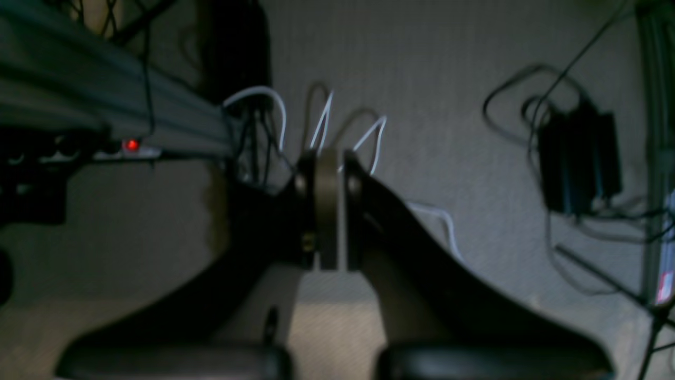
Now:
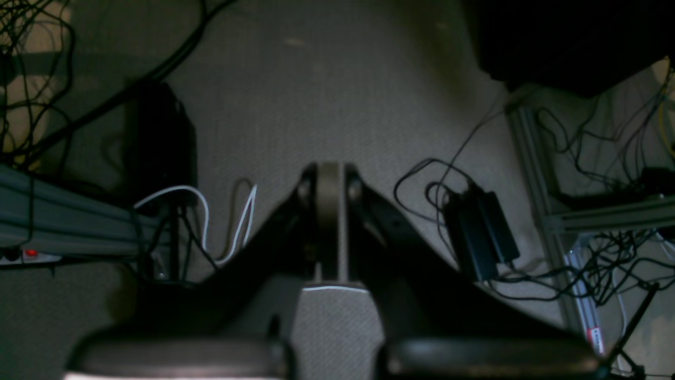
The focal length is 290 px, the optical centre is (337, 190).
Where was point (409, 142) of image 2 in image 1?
[513, 44]
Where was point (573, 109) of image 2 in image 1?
out of view
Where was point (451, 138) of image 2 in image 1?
[568, 41]
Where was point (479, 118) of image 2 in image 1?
[610, 15]
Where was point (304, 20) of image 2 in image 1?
out of view
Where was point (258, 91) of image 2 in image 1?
out of view
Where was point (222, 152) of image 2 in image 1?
[298, 51]
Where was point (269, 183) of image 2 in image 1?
[345, 89]
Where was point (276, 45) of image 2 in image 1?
out of view
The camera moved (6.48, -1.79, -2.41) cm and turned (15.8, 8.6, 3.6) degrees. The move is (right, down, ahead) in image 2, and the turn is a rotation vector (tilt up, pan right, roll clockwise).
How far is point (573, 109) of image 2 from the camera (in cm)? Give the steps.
In image 1: out of view, so can't triangulate
Depth by eye ≈ 74.9 cm
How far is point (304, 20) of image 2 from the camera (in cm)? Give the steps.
In image 1: out of view, so can't triangulate
Depth by eye ≈ 65.5 cm
